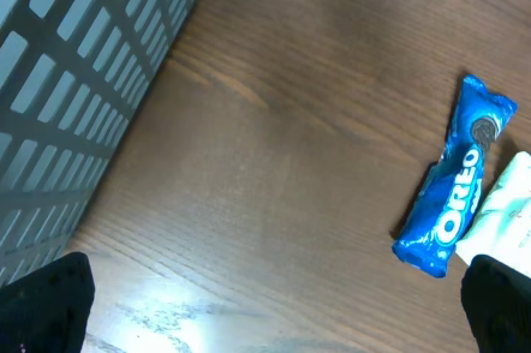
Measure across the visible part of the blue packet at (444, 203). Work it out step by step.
True size ~ 18.1 cm
Endpoints: (418, 267), (492, 93)
Size in pixels = sqrt((492 - 418)**2 + (267 - 93)**2) = 189 px
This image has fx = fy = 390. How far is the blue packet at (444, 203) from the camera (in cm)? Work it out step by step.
Distance = focal length * true size / size in pixels = 390 * 18.1 / 189 = 37.3 cm
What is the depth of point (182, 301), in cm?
34.6
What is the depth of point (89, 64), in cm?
22.0
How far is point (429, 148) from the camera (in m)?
0.391
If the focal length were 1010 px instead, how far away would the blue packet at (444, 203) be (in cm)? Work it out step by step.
Distance = focal length * true size / size in pixels = 1010 * 18.1 / 189 = 96.7 cm
